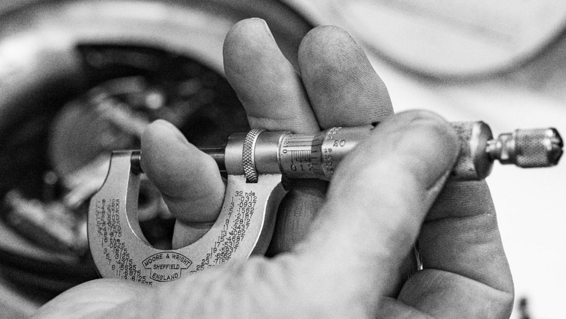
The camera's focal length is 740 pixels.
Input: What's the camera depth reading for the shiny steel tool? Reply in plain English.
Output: 207 mm.
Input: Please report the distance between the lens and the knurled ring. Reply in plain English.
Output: That's 208 mm.
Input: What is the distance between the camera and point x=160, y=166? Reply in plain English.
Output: 208 mm or so.
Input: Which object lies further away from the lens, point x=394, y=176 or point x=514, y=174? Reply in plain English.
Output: Point x=514, y=174 is further.
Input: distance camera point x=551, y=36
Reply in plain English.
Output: That's 268 mm.
